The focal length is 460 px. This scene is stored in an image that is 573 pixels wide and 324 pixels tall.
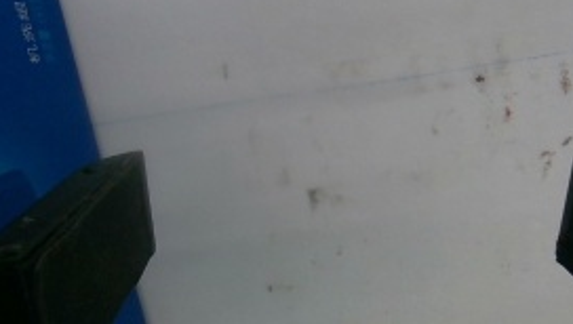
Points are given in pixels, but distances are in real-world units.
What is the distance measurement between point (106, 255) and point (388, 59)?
0.123m

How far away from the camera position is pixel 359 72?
0.168 m

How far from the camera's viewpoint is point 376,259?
0.185 metres

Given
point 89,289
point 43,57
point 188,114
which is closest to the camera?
point 89,289

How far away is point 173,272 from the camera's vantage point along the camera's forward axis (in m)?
0.191

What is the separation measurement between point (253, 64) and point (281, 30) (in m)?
0.016

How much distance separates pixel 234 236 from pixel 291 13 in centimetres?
9.0

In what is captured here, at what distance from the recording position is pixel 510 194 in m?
0.176

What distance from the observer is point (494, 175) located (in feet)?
0.572

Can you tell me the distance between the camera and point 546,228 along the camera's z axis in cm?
17.9

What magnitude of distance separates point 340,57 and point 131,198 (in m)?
0.103

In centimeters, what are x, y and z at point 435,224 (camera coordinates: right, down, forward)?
(5.9, 2.5, 18.0)

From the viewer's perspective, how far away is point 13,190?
12.6 cm

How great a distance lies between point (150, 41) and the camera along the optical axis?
0.553ft

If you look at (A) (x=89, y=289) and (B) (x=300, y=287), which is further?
(B) (x=300, y=287)

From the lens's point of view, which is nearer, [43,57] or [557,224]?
[43,57]

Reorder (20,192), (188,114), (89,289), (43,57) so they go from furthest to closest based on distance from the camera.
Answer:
(188,114), (43,57), (20,192), (89,289)

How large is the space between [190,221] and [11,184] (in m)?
0.072

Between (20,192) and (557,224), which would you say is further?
(557,224)

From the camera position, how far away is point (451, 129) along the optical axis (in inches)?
6.73

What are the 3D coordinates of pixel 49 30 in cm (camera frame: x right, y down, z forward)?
(-8.0, -4.5, 15.5)

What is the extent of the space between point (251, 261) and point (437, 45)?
0.365 ft

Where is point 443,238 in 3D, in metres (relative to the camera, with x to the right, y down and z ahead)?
(0.063, 0.031, 0.182)
